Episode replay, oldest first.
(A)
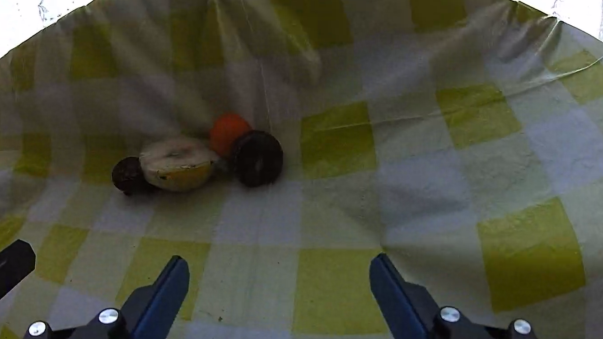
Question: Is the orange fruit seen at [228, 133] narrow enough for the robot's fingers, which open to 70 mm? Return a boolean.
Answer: true

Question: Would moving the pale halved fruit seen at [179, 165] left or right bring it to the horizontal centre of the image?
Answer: right

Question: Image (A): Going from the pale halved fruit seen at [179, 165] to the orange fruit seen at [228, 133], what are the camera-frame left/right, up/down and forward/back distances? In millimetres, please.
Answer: 34 mm right, 25 mm up and 15 mm forward

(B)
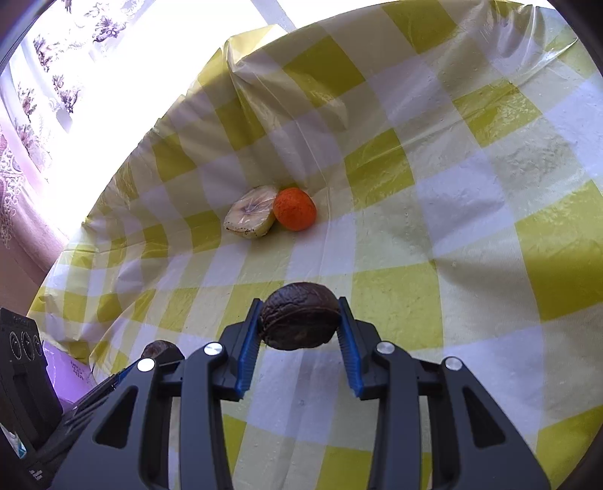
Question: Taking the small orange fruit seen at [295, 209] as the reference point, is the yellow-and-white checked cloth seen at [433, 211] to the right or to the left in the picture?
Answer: right

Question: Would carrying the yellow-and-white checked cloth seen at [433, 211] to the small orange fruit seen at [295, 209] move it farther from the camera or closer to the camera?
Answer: farther

